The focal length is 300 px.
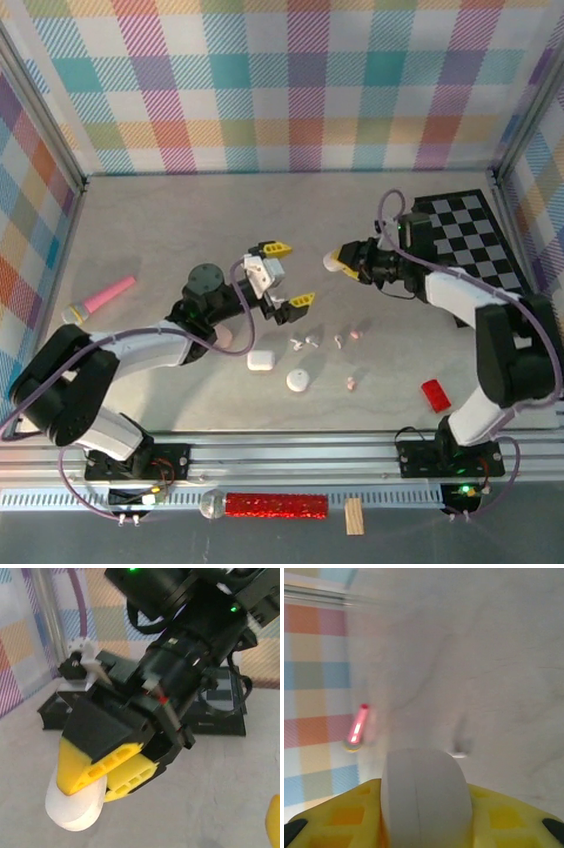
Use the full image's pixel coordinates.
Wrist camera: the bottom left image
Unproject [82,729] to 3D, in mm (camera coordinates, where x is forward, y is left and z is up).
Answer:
(212, 42, -15)

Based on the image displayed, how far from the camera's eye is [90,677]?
0.890 feet

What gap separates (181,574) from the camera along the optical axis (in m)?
0.231

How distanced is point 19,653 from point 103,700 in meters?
0.549

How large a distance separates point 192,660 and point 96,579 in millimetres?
547

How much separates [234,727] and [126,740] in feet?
1.023

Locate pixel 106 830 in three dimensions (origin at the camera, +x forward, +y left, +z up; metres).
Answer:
(0.344, 0.039, -0.142)

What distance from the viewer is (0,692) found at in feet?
2.117

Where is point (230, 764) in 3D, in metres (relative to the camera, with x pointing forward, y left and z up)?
(0.422, -0.124, -0.077)

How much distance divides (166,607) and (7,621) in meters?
0.537

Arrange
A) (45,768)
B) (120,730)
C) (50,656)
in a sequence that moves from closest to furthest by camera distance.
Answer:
(120,730) < (45,768) < (50,656)

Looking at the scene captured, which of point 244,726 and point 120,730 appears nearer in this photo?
point 120,730

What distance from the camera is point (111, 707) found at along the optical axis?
8.62 inches

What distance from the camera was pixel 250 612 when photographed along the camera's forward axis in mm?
221

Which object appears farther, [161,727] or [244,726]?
[244,726]

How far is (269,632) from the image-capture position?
2.022 ft

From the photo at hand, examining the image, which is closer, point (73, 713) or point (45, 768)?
point (73, 713)

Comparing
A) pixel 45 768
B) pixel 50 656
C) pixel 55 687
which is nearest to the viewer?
pixel 45 768

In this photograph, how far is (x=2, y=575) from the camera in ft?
2.062

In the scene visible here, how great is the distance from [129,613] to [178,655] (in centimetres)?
6.4

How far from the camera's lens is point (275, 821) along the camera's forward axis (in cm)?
9.4

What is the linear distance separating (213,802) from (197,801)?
1.8 centimetres

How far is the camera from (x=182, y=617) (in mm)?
249
